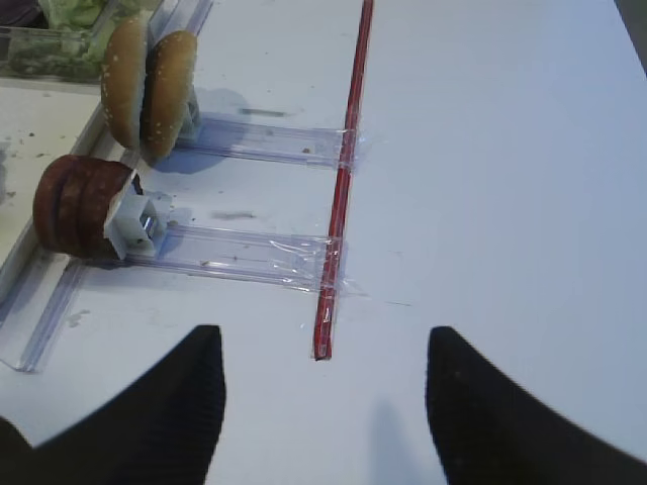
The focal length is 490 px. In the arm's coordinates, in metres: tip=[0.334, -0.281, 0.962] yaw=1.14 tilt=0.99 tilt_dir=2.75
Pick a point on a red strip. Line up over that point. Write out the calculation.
Red strip: at (344, 172)
Spot straight below the gripper: (339, 477)
Error right in the image: about 0.007 m
Error up in the image: about 0.213 m
Image right, in the arm's axes = (cos(yaw), sin(yaw)) = (cos(1.14), sin(1.14)) = (0.418, 0.909)
Image up, in the arm's axes = (-sin(yaw), cos(yaw)) = (-0.909, 0.418)
Move = error right * image right + error up * image up = 0.007 * (0.418, 0.909) + 0.213 * (-0.909, 0.418) = (-0.191, 0.095) m
New position = tip + move = (0.334, -0.281) + (-0.191, 0.095) = (0.143, -0.186) m
Distance to move = sqrt((-0.191)^2 + 0.095^2) = 0.213 m
Lined up to begin with (within 0.02 m)? 0.213 >= 0.02, so no
